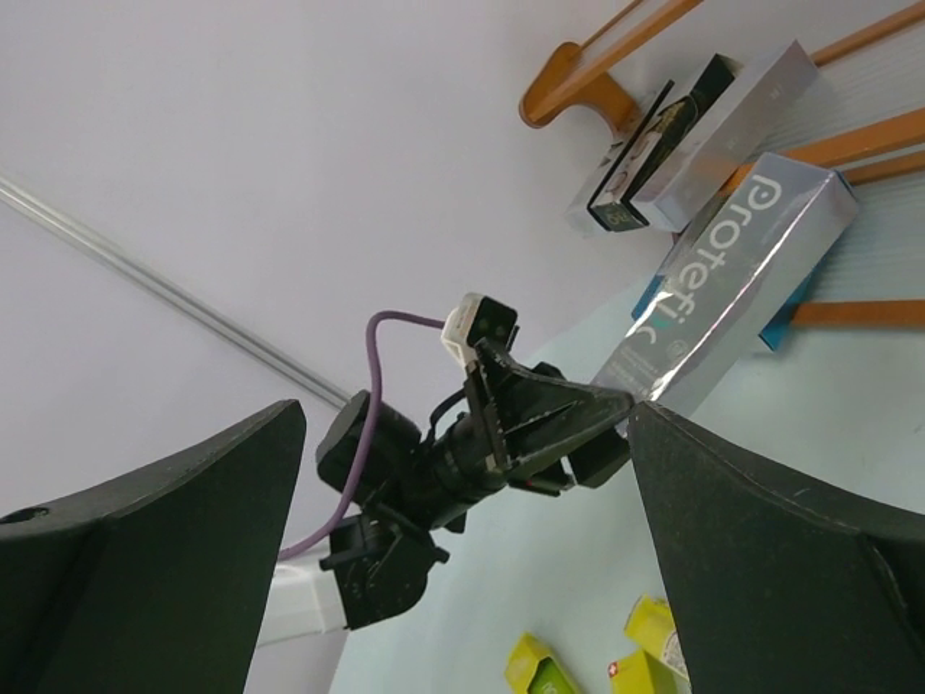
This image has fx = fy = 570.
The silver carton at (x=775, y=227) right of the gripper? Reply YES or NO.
YES
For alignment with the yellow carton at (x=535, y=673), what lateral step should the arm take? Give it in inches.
right 2.4 inches
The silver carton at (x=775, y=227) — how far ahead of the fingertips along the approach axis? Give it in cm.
approximately 14.2 centimetres
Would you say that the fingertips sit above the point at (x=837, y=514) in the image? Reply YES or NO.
YES
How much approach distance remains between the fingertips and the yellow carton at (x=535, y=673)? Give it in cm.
approximately 1.0 centimetres
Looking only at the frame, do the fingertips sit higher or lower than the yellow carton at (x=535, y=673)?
higher
